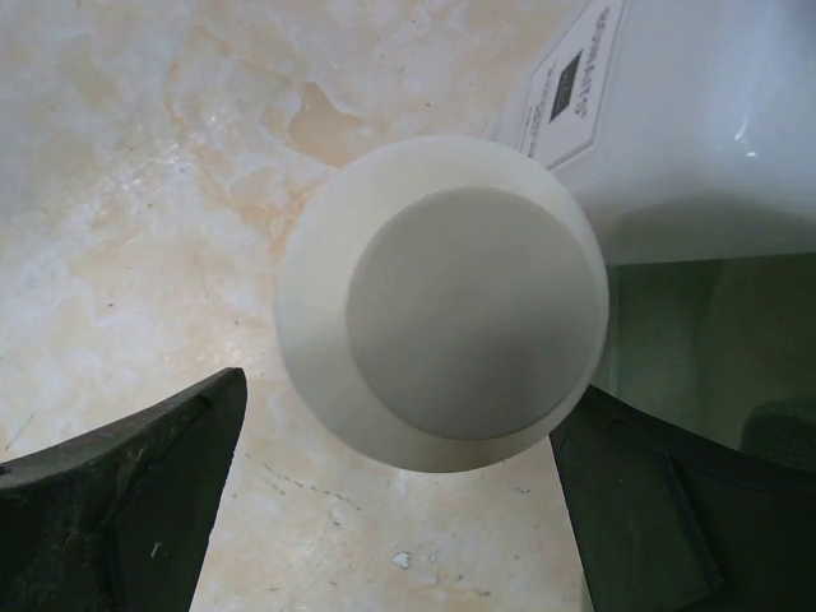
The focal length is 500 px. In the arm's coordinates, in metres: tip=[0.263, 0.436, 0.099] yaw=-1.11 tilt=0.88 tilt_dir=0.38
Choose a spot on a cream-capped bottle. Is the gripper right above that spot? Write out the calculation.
Cream-capped bottle: at (441, 306)
Spot straight below the gripper: (395, 378)
Offset right in the picture ~ 0.000 m
Offset up in the picture ~ 0.021 m
Picture right, in the arm's axes = (cos(yaw), sin(yaw)) = (cos(-1.11), sin(-1.11)) = (0.445, -0.896)
Picture up, in the arm's axes = (-sin(yaw), cos(yaw)) = (0.896, 0.445)
Move = offset right * picture right + offset up * picture up = 0.000 * (0.445, -0.896) + 0.021 * (0.896, 0.445) = (0.019, 0.009) m
Target = tip + move = (0.263, 0.436) + (0.019, 0.009) = (0.282, 0.445) m
Length of the move = sqrt(0.019**2 + 0.009**2) = 0.021 m
Lined up (within 0.02 m)? 0.021 >= 0.02, so no
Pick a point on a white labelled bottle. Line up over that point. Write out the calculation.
White labelled bottle: at (687, 115)
Spot straight below the gripper: (395, 378)
Offset right in the picture ~ 0.043 m
Offset up in the picture ~ 0.053 m
Picture right, in the arm's axes = (cos(yaw), sin(yaw)) = (cos(-1.11), sin(-1.11)) = (0.445, -0.896)
Picture up, in the arm's axes = (-sin(yaw), cos(yaw)) = (0.896, 0.445)
Move = offset right * picture right + offset up * picture up = 0.043 * (0.445, -0.896) + 0.053 * (0.896, 0.445) = (0.067, -0.015) m
Target = tip + move = (0.263, 0.436) + (0.067, -0.015) = (0.330, 0.421) m
Length of the move = sqrt(0.067**2 + (-0.015)**2) = 0.069 m
Already lined up (within 0.02 m)? 0.069 >= 0.02, so no
